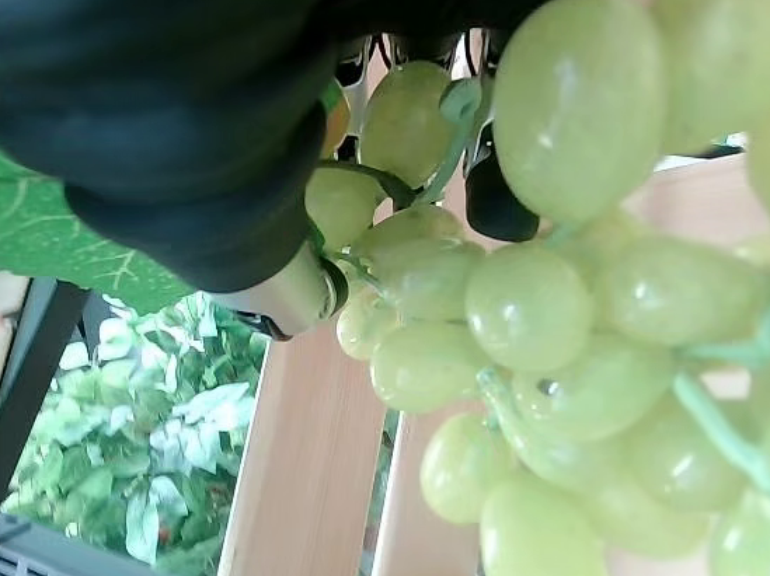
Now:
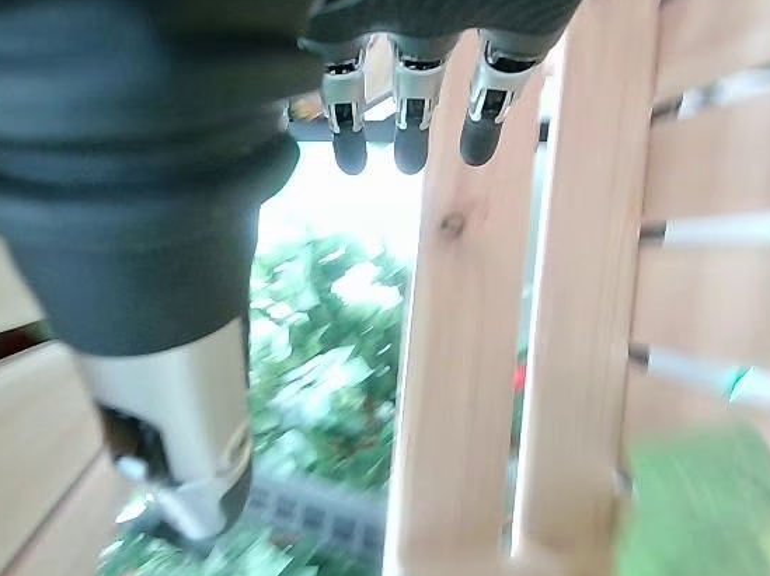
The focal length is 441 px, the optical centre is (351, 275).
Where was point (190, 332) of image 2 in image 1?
on the gripper
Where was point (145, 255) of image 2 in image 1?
on the gripper
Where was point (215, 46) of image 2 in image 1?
on the gripper
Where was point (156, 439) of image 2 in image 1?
on the gripper
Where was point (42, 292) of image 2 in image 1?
on the gripper
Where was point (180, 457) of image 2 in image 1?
moved
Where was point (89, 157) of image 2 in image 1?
on the gripper
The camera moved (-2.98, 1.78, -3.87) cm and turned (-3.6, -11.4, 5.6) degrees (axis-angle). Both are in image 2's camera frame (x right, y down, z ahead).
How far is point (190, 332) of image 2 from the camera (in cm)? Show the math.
In image 1: it moves with the camera, so can't triangulate
Depth ≈ 6.4 cm
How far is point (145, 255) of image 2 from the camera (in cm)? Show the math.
In image 1: it moves with the camera, so can't triangulate
Depth ≈ 5.5 cm
